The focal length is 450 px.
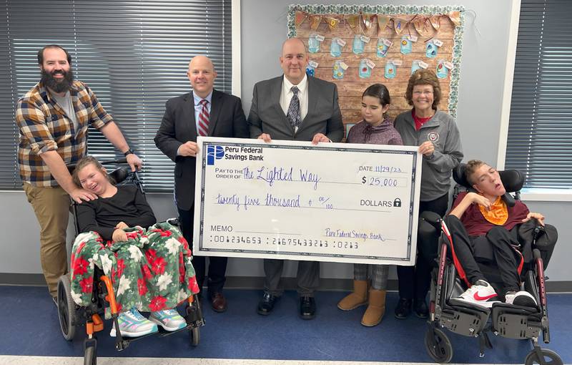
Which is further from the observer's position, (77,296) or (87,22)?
(87,22)

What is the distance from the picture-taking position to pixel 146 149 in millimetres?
3404

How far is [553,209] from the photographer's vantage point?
3439 millimetres

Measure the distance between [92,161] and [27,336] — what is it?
3.85 ft

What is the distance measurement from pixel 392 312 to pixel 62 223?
2.37m

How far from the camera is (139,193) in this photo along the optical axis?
9.31 feet

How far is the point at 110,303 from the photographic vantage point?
7.41ft

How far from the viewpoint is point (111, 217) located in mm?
2680

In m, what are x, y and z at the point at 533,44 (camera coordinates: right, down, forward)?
(1.81, -1.01, 3.26)

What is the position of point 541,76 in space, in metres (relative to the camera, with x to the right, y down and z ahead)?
(1.90, -0.79, 3.30)

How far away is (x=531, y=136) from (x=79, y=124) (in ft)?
10.7

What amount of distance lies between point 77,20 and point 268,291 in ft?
7.85

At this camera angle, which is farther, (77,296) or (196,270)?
(196,270)

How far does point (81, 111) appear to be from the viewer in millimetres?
2953

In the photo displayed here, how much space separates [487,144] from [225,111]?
6.40 ft

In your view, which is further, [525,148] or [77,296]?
[525,148]

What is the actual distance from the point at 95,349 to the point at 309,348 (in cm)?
120

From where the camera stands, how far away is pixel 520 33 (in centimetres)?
323

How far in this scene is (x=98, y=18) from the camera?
322 centimetres

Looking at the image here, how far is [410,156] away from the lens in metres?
2.74

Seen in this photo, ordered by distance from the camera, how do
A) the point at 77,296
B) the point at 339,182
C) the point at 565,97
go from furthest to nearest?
the point at 565,97
the point at 339,182
the point at 77,296

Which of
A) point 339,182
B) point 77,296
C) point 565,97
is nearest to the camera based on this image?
point 77,296

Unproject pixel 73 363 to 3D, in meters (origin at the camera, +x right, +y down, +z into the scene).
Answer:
(-1.20, 1.02, 2.51)
